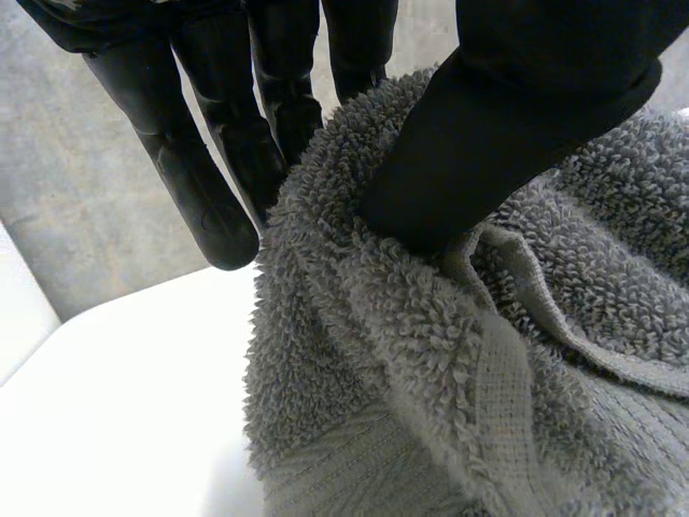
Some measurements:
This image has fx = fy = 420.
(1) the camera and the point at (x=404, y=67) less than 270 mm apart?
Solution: No
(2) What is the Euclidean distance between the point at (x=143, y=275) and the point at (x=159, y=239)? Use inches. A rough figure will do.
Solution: 2 in
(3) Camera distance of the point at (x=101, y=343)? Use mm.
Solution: 478 mm
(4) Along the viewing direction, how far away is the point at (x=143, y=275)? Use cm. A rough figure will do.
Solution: 58 cm
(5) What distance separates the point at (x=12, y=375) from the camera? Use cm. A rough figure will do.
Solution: 46 cm
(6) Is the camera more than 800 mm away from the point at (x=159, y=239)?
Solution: No
